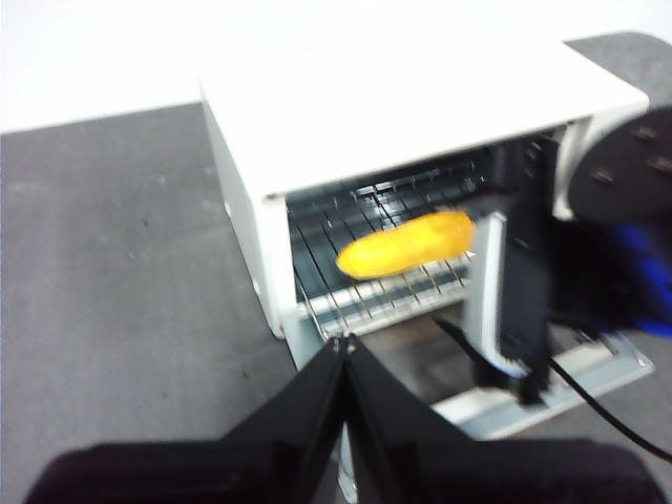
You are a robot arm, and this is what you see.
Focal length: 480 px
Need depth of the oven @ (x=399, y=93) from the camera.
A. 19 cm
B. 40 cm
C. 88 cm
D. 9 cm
B

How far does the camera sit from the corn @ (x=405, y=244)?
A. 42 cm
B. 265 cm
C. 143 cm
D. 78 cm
A

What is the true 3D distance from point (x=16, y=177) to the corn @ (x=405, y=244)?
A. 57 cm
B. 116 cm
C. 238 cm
A

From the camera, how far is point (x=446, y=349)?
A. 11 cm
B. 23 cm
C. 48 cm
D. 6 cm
C

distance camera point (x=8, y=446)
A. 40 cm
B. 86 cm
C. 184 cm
A

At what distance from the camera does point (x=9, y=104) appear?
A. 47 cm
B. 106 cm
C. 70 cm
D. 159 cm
C

